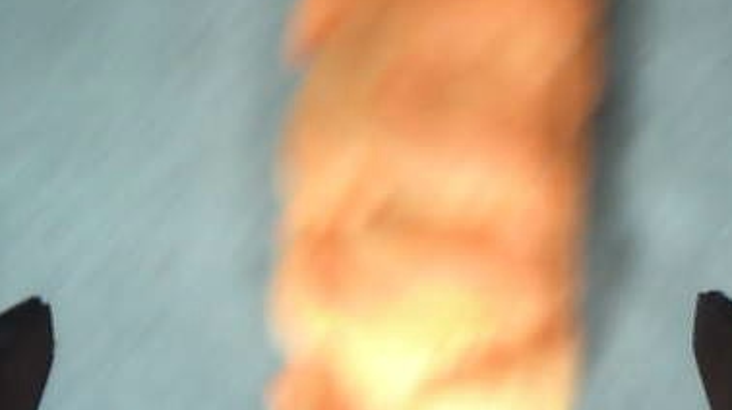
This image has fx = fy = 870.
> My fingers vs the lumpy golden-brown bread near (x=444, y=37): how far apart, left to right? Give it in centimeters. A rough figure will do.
For the lumpy golden-brown bread near (x=444, y=37): 1 centimeter to the right.
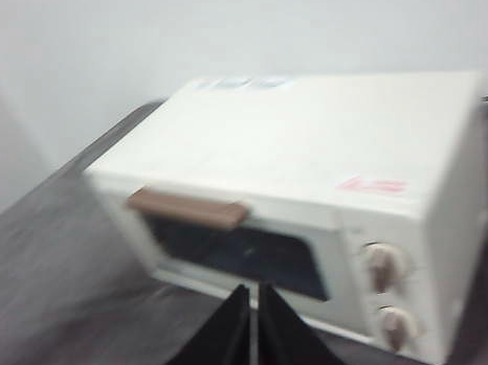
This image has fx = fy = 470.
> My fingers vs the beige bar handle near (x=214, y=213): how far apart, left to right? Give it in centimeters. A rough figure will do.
For the beige bar handle near (x=214, y=213): 3 centimeters to the left.
